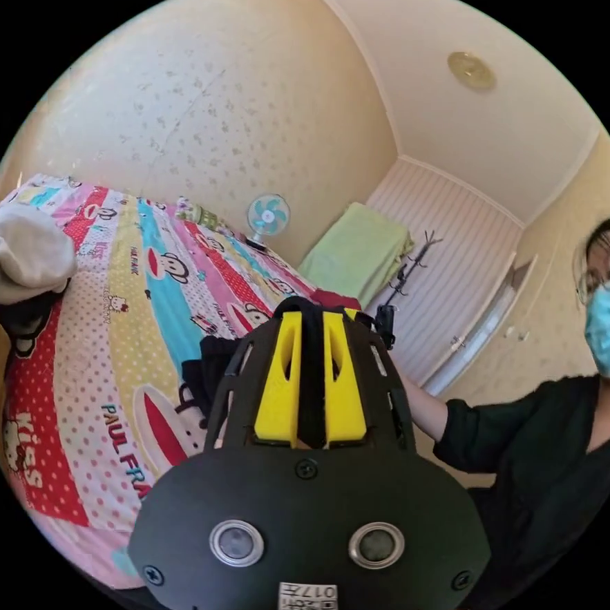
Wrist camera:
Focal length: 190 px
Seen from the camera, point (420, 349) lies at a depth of 2.33 m.
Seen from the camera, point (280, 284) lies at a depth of 1.16 m.
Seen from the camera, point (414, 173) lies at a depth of 2.39 m.
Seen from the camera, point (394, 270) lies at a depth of 2.36 m.
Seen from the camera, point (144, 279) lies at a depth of 0.44 m.
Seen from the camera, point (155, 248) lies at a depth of 0.60 m.
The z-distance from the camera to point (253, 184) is 1.54 m.
